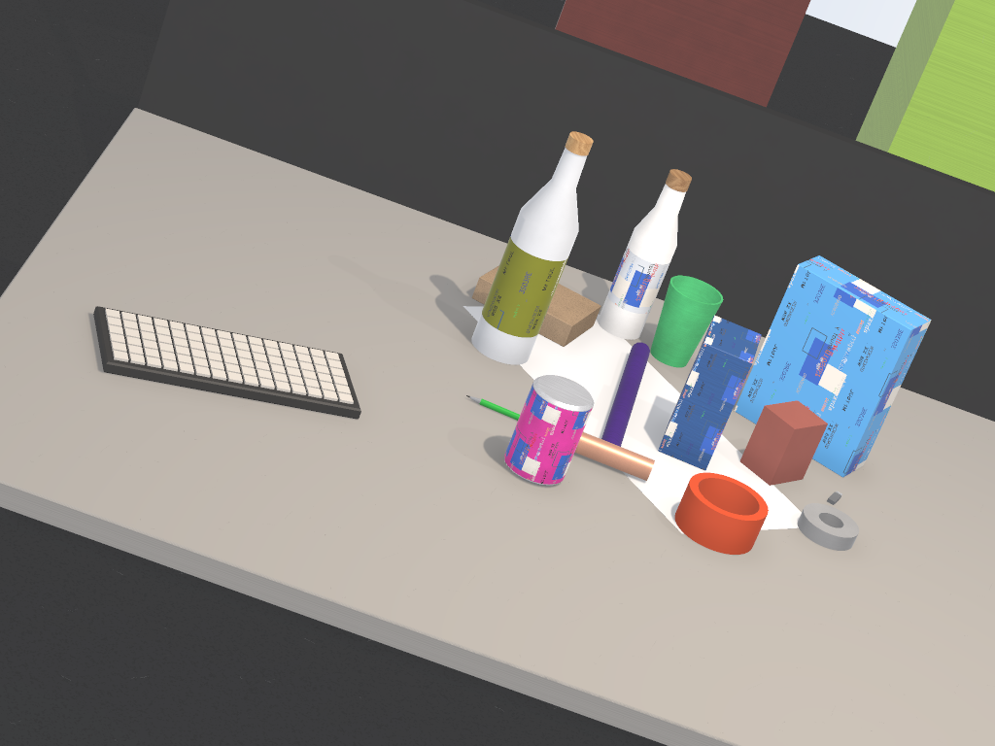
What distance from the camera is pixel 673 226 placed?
11.292ft

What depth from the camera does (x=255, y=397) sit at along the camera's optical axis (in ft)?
9.886

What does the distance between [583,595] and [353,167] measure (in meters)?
1.050

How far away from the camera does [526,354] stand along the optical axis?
10.905 ft

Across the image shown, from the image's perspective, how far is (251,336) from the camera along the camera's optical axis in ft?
10.230

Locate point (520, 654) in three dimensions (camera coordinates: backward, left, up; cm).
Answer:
(-273.8, -2.3, -28.9)

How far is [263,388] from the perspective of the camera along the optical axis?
301.9 cm

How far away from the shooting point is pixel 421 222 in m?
3.605

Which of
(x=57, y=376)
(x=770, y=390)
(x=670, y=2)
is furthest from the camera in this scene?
(x=670, y=2)

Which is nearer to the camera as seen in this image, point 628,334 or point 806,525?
point 806,525

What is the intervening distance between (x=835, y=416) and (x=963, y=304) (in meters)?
0.470

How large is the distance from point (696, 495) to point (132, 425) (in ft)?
2.156

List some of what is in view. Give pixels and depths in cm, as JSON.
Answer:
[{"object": "block", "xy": [783, 442], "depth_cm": 324.6}]

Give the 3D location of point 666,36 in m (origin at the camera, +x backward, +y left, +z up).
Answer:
(-5.883, -0.372, 0.743)

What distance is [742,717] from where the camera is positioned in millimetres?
2777

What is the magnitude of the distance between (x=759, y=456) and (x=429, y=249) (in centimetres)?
55.7

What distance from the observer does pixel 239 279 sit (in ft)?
10.731
